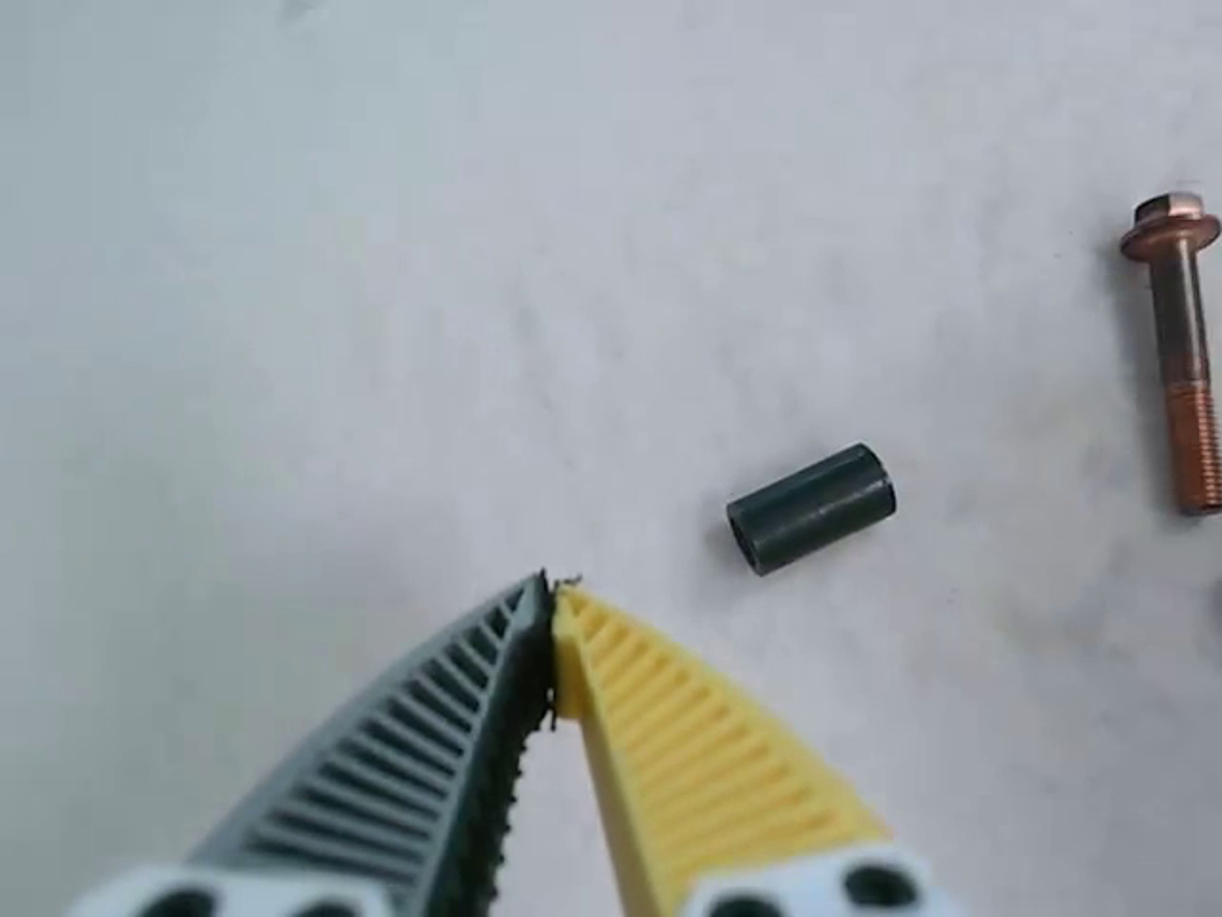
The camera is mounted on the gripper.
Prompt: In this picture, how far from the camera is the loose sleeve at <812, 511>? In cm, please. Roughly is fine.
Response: 19

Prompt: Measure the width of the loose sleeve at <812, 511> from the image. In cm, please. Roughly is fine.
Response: 2

